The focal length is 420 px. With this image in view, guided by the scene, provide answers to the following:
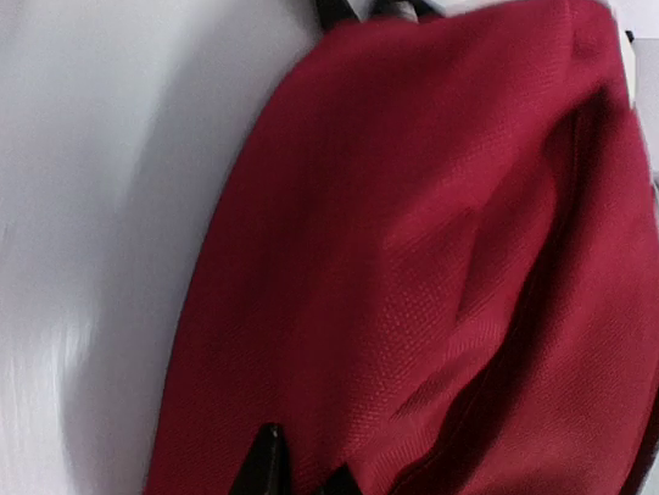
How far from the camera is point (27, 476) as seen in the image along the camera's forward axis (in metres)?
0.110

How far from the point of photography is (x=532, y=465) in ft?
0.425

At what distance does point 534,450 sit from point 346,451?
0.099 meters

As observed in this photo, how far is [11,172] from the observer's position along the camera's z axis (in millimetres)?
94

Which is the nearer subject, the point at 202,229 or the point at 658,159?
the point at 202,229

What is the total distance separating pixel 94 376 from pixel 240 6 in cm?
14.1

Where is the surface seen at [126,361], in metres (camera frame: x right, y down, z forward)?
(-0.070, 0.040, 0.128)

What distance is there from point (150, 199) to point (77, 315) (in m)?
0.046

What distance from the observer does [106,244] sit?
4.66 inches

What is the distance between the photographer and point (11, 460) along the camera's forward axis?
0.105 meters

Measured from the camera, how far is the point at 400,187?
0.307 ft

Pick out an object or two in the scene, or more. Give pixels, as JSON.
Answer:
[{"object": "red bag", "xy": [445, 245]}]

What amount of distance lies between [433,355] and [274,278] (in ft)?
0.153

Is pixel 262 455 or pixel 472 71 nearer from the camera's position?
pixel 262 455

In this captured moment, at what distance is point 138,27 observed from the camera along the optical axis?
0.109m

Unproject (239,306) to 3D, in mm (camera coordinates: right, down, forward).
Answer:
(-26, 17, 118)

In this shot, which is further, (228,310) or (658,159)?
(658,159)

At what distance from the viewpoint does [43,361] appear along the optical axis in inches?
4.34
